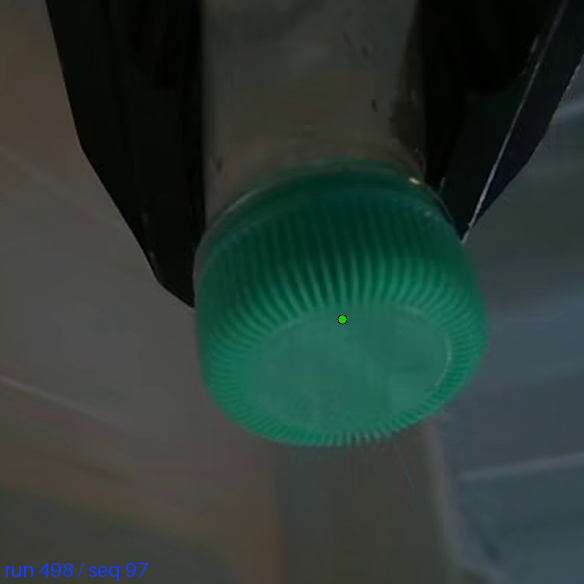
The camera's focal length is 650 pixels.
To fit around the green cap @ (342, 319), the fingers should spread 1.2 inches.
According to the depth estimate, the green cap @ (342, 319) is 2.5 inches from the camera.
